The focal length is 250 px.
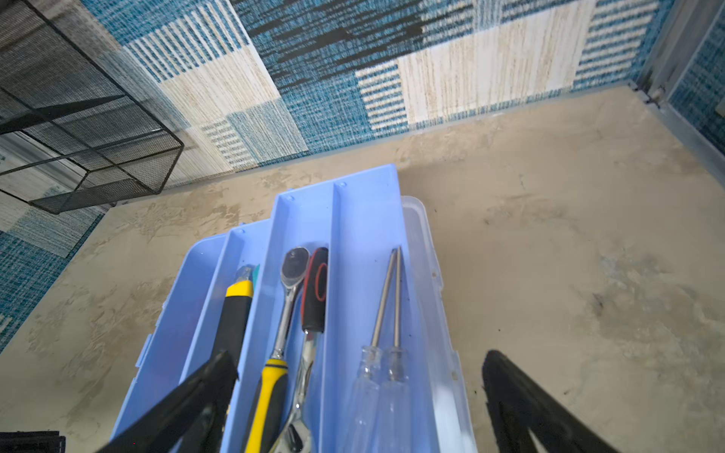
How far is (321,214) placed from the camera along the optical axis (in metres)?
0.25

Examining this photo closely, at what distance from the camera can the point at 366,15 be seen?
362mm

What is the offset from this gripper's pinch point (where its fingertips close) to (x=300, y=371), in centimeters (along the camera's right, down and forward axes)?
(-3.7, 4.0, 7.3)

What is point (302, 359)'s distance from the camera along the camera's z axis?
0.17m

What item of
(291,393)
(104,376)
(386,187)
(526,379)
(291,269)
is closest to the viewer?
(526,379)

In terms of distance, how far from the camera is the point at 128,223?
61.0cm

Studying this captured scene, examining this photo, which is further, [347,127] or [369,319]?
[347,127]

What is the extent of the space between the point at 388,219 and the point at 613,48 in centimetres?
42.6

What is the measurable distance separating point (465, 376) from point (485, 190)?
214 mm

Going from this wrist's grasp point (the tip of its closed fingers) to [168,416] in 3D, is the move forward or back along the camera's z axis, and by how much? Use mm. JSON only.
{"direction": "back", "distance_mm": 29}

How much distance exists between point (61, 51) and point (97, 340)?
0.46m

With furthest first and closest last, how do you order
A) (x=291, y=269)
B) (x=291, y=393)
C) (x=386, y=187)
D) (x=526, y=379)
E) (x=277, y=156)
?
(x=277, y=156), (x=386, y=187), (x=291, y=269), (x=291, y=393), (x=526, y=379)

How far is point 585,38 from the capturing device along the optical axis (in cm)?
35.5

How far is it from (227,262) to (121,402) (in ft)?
0.86

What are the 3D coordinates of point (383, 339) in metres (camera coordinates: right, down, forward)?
(0.016, 0.072, 0.170)

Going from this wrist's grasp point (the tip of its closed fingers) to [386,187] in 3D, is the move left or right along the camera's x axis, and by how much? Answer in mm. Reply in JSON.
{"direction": "right", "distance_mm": 28}

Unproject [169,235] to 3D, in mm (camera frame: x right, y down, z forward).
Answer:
(-390, 22, 527)

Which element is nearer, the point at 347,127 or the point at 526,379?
the point at 526,379

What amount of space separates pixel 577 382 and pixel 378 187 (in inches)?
8.98

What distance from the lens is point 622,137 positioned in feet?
1.05

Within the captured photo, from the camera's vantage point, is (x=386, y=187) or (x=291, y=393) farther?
(x=386, y=187)

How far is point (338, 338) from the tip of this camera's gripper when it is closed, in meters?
0.09

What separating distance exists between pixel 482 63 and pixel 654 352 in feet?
1.25

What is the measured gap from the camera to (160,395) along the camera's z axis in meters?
0.28

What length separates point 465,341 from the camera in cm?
25.3

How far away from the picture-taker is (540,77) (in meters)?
0.40

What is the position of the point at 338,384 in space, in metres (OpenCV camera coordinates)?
(-0.013, 0.097, 0.164)
